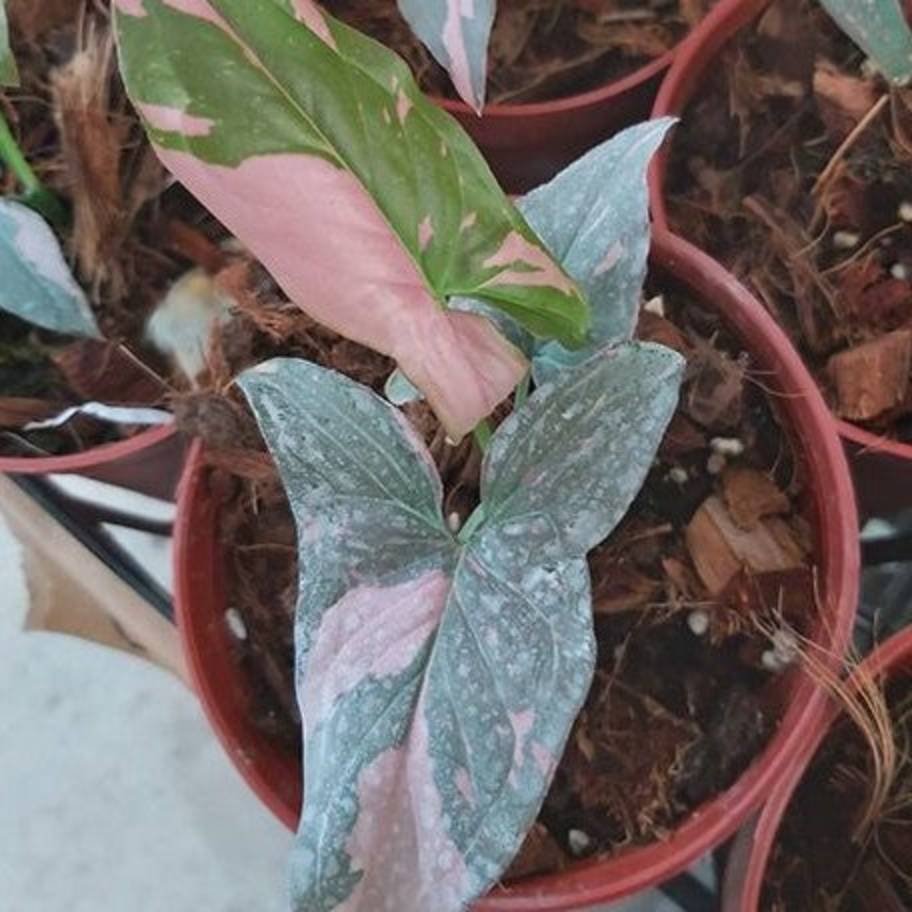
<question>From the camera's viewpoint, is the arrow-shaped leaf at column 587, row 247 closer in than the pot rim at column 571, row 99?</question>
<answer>yes</answer>
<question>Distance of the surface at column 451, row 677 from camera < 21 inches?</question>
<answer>yes</answer>
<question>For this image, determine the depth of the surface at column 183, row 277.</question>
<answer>16.6 inches</answer>
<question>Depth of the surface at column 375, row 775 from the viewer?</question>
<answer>12.1 inches</answer>
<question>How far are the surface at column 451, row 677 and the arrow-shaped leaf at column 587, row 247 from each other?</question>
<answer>3.0 inches</answer>
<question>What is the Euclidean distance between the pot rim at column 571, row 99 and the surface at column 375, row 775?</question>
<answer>6.4 inches</answer>
